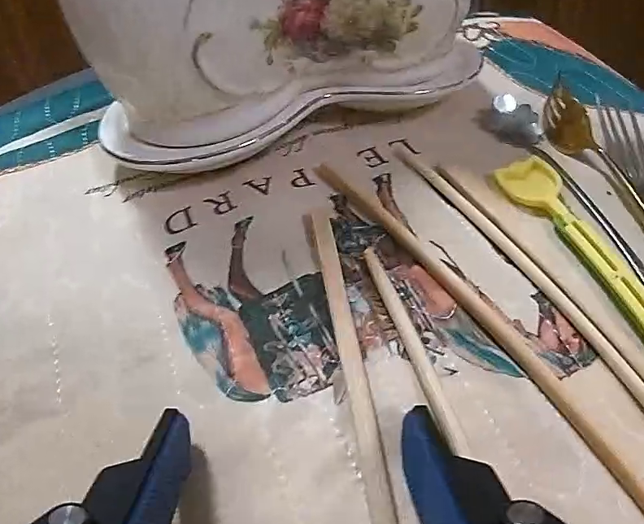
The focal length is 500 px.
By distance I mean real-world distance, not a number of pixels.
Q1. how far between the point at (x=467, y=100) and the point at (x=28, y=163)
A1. 9.0 inches

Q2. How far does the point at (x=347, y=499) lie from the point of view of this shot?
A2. 4.4 inches

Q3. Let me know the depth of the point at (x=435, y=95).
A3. 8.3 inches

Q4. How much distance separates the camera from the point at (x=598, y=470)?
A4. 4.3 inches

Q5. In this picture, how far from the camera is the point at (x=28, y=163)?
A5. 8.9 inches

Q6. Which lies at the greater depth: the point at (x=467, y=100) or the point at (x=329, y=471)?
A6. The point at (x=467, y=100)

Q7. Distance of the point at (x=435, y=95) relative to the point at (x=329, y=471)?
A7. 6.4 inches

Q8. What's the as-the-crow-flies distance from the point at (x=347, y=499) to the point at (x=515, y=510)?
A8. 2.0 inches

